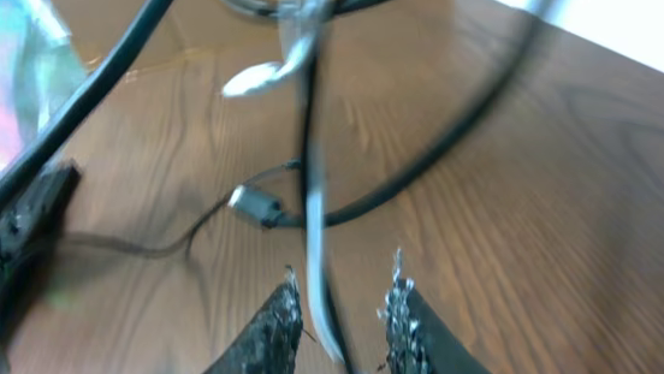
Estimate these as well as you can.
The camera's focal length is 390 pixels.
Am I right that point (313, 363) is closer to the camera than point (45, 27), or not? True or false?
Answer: True
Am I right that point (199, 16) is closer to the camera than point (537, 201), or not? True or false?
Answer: False
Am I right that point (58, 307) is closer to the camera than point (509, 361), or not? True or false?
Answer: False
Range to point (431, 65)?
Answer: 56.9cm
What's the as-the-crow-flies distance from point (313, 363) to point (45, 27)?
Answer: 85.0cm
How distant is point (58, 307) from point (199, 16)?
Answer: 62.7cm
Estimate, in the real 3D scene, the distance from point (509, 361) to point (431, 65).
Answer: 43.3cm
